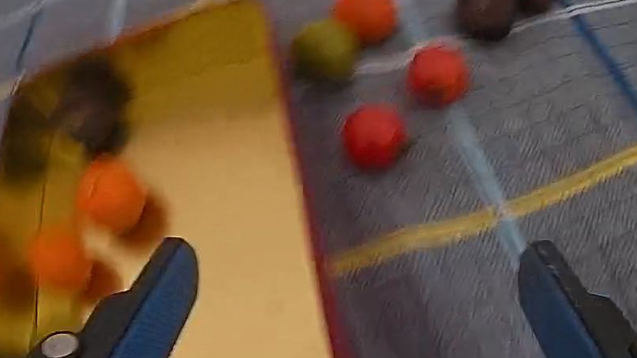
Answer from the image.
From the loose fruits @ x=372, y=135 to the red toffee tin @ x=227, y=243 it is 4 inches.
